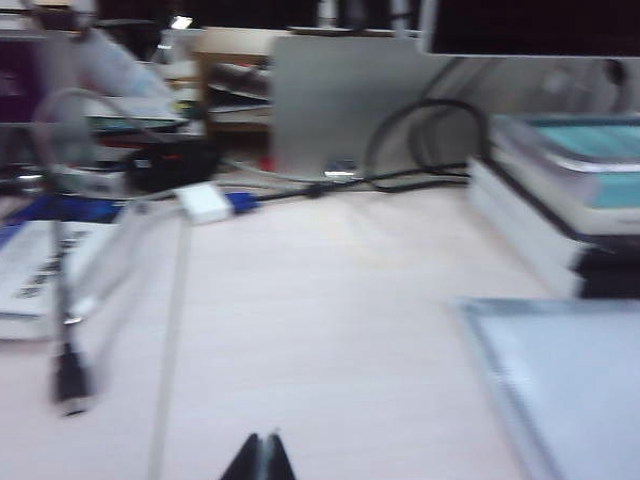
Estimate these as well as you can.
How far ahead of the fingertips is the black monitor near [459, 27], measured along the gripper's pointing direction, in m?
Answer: 0.345
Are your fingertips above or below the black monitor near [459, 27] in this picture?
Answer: below
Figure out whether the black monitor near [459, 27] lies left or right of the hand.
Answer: right
